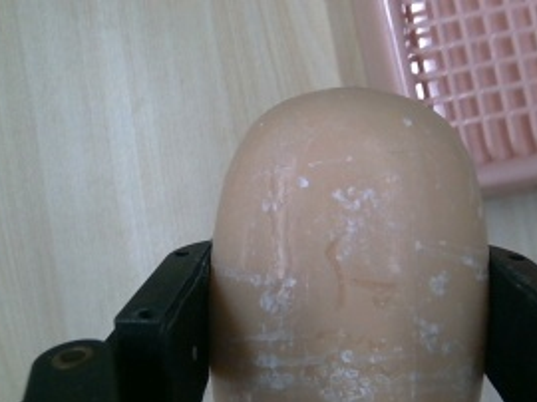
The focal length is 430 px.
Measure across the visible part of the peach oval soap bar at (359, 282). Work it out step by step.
True size ≈ 5.2 cm
Edge pixels: (213, 282), (486, 282)
Size in the image = 486 - 213 = 273 px
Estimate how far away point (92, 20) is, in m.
0.182
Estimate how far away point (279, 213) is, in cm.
7.5
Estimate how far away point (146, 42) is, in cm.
18.1
